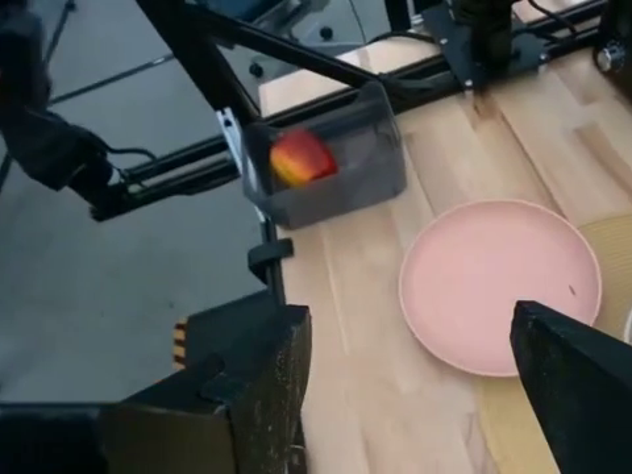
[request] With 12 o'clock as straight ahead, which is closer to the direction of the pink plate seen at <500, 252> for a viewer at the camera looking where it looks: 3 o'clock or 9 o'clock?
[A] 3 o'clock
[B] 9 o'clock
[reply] A
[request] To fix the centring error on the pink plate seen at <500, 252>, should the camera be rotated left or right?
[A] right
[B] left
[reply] A
